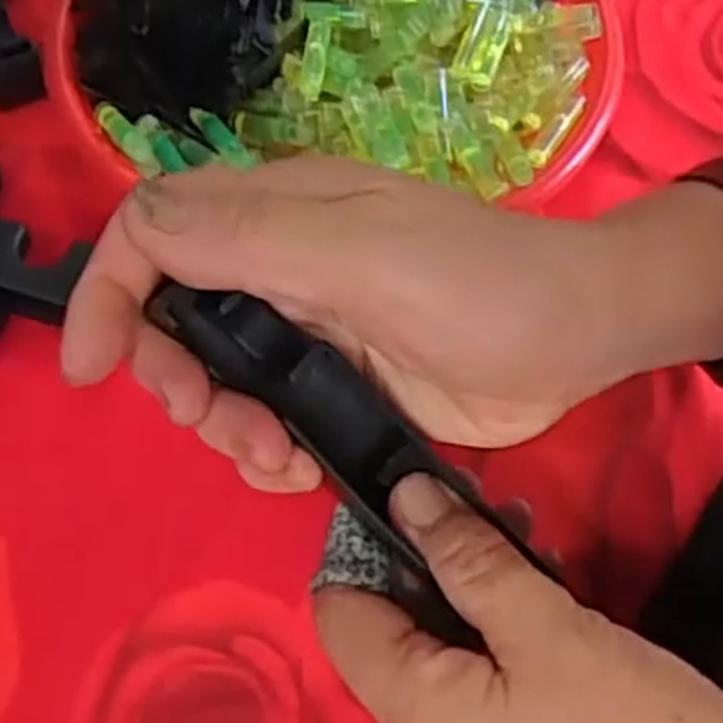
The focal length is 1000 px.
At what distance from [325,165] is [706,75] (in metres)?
0.315

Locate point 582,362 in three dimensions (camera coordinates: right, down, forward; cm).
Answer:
(5.3, 0.0, 24.3)

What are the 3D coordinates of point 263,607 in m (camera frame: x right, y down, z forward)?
(-0.034, 0.086, 0.354)

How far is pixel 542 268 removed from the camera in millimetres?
236

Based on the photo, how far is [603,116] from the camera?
1.431 ft

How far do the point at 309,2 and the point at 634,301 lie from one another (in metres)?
0.257

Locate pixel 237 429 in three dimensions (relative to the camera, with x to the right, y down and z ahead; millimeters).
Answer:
(-31, 17, 248)

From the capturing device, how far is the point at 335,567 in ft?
0.905

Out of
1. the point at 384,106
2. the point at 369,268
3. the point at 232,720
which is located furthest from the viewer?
the point at 384,106

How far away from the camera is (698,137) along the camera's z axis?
461 millimetres

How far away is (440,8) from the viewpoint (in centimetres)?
43.7

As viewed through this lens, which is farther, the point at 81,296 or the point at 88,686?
the point at 88,686

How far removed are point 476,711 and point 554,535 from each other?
0.461 feet

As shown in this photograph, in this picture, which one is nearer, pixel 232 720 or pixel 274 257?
pixel 274 257

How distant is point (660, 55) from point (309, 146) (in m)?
0.189

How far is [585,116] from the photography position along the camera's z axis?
0.434m

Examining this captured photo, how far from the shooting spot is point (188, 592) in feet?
1.163

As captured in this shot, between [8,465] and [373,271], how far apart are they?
0.213 meters

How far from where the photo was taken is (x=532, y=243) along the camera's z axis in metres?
0.239

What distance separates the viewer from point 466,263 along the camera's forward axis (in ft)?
0.742

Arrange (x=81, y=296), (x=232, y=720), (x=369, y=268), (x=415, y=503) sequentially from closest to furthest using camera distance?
1. (x=369, y=268)
2. (x=81, y=296)
3. (x=415, y=503)
4. (x=232, y=720)

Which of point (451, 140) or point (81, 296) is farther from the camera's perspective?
point (451, 140)

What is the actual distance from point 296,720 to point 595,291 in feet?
0.607
